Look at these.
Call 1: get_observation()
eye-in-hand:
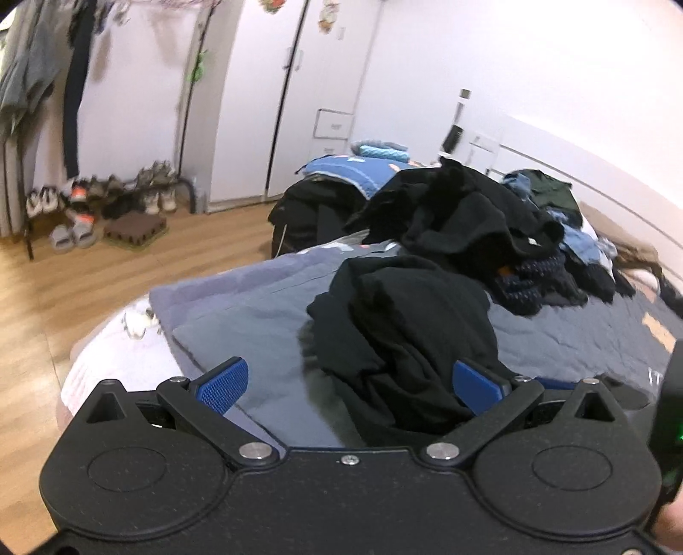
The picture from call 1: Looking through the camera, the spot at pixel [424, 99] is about 6.3 feet away.
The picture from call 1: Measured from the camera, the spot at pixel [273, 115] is 5.5 feet away.
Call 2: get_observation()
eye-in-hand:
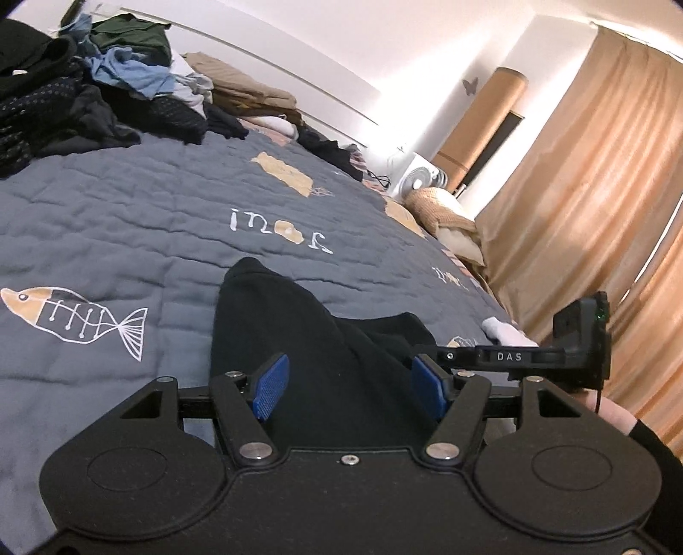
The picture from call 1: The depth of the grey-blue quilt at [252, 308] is 1.3 feet.
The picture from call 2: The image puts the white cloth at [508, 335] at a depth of 2.1 feet.
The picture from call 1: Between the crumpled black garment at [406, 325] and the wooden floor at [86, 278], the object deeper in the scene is the wooden floor.
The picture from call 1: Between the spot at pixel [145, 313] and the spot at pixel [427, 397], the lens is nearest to the spot at pixel [427, 397].
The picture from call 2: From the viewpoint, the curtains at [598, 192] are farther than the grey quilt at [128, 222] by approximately 3.1 feet.
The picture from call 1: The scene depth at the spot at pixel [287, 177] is 6.7 feet.
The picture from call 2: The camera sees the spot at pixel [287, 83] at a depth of 4.8 feet.
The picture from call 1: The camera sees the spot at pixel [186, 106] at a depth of 4.9 feet.
